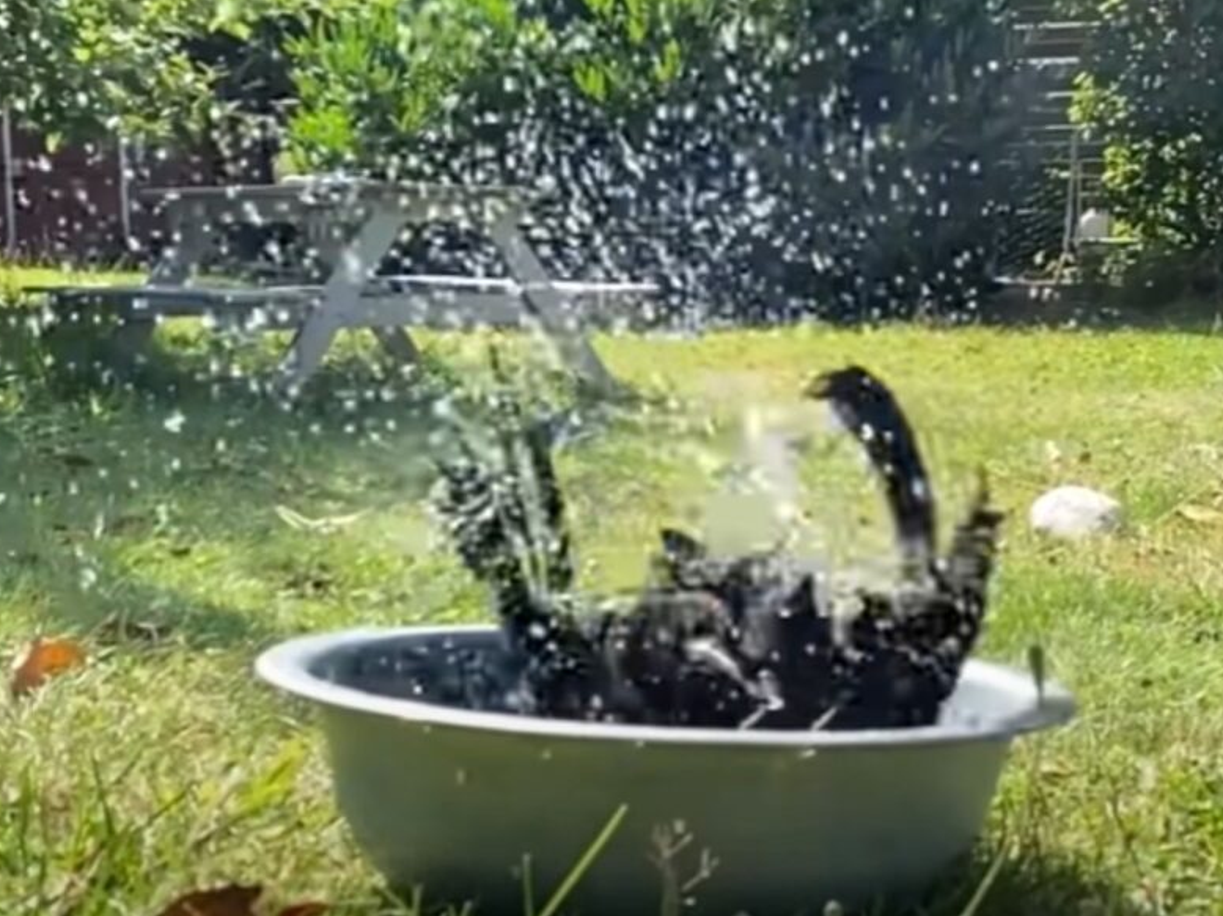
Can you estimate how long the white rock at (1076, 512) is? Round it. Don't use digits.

Twelve centimetres.

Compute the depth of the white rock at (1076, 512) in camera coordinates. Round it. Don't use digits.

Four hundred forty centimetres.

